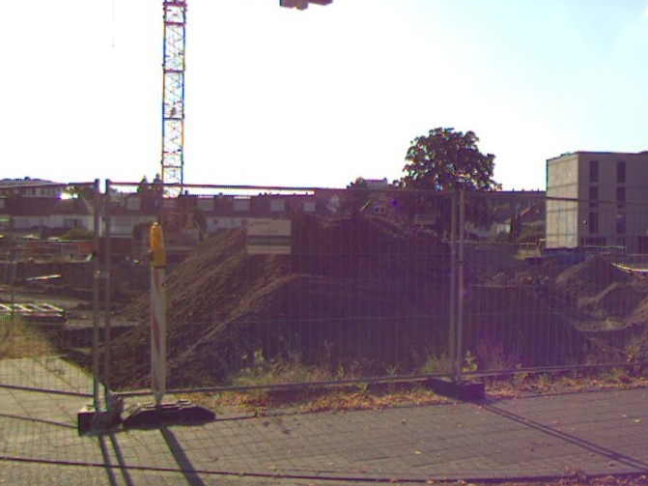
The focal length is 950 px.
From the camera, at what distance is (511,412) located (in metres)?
8.43

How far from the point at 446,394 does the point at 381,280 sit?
22.0ft

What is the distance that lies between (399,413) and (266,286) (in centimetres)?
738

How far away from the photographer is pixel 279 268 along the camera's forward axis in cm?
1614

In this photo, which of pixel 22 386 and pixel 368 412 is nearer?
pixel 368 412

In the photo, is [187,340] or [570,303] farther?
[570,303]

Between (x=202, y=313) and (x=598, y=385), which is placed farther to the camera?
(x=202, y=313)

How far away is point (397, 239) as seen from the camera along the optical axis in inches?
681

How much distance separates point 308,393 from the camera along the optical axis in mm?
9185

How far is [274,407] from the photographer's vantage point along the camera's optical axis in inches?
338

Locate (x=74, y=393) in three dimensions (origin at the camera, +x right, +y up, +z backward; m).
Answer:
(-2.33, -1.38, -9.37)

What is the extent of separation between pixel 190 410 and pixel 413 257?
356 inches

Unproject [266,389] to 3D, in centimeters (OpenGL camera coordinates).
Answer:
(-53, -136, -924)

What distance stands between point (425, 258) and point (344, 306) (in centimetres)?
271

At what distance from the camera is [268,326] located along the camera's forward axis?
1457 cm

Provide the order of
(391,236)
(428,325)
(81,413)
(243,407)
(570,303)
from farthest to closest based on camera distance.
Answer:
(570,303), (391,236), (428,325), (243,407), (81,413)

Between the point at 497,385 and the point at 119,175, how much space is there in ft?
13.8

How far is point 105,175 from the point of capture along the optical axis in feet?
27.9

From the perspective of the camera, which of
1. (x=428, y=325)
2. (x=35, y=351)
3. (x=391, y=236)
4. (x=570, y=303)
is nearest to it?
(x=35, y=351)

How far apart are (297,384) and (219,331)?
5781 millimetres

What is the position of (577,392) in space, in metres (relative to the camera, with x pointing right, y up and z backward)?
(2.58, -1.47, -9.42)

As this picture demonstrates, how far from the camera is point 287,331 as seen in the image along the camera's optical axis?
1438 cm

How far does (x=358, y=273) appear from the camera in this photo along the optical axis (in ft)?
51.6
